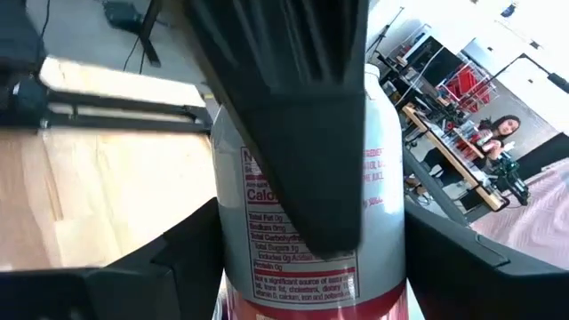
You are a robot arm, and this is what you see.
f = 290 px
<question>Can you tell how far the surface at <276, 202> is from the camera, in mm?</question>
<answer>Around 73 millimeters.</answer>
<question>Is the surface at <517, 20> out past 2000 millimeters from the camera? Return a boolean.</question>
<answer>True</answer>
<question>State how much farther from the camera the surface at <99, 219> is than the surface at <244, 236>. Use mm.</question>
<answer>Around 337 millimeters.</answer>
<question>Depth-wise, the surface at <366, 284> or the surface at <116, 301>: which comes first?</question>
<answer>The surface at <116, 301>.</answer>
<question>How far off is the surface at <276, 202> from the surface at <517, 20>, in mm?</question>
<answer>Around 5008 millimeters.</answer>
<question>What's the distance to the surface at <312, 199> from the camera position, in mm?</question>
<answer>Around 66 millimeters.</answer>
